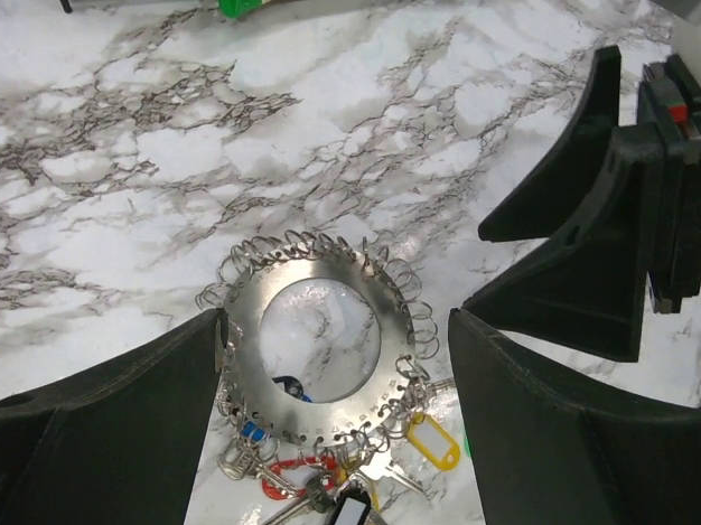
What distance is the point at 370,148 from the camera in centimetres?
35.7

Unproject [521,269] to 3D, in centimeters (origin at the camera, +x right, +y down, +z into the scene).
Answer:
(7.7, 0.3, 19.7)

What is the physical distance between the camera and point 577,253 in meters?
0.178

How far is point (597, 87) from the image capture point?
0.684ft

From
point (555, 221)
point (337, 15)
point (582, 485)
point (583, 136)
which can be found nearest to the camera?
point (582, 485)

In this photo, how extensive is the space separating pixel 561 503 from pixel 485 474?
0.139 feet

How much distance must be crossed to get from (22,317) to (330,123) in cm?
24.8

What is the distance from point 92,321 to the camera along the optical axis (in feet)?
0.878

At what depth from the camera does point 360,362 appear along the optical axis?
30.9 cm

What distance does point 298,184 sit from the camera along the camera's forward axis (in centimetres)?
33.1

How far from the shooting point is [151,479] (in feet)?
0.315

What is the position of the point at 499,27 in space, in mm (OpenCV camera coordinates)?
(152, -238, 441)

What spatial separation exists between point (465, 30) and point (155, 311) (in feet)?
1.243

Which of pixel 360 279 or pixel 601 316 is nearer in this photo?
pixel 601 316

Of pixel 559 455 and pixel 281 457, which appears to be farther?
pixel 281 457

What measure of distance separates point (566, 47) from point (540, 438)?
0.503 metres

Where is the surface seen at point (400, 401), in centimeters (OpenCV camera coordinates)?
(3.5, 9.8, 30.9)

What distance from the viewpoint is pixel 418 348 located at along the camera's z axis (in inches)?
12.79

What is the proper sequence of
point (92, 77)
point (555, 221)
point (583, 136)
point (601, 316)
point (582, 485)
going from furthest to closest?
1. point (92, 77)
2. point (555, 221)
3. point (583, 136)
4. point (601, 316)
5. point (582, 485)

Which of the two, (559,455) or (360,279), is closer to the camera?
(559,455)

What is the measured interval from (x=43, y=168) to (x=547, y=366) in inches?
12.48

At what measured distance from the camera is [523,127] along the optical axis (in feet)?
1.357

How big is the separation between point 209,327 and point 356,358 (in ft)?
0.619
